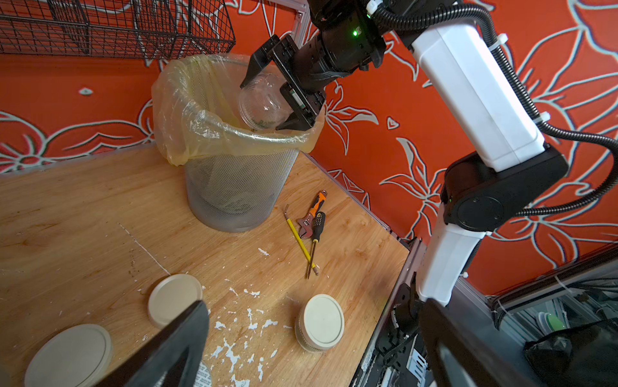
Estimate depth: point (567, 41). Estimated at 43.6 centimeters.
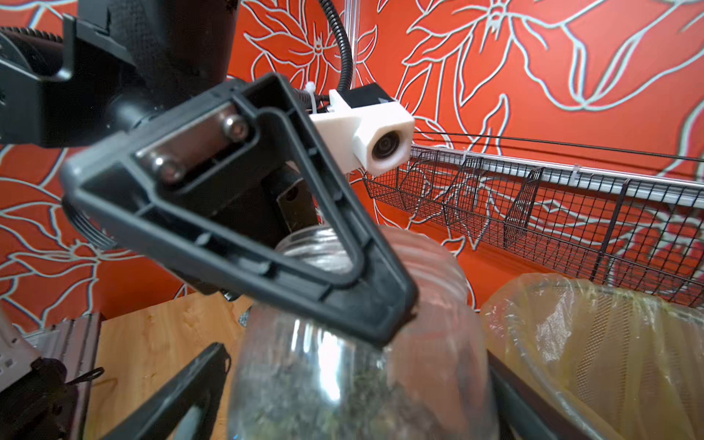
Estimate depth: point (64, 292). Estimated at 56.0 centimeters.
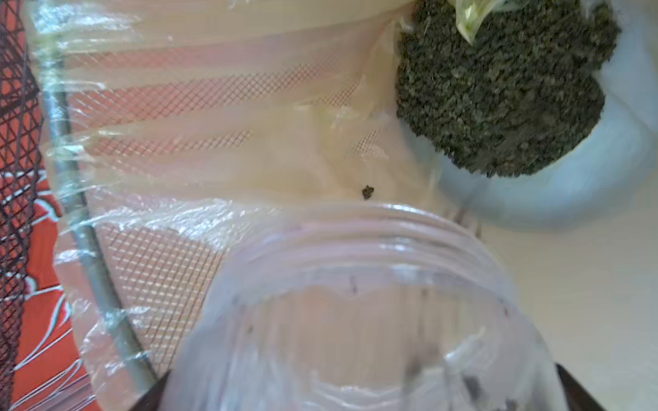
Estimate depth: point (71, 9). Estimated at 15.2 centimeters.
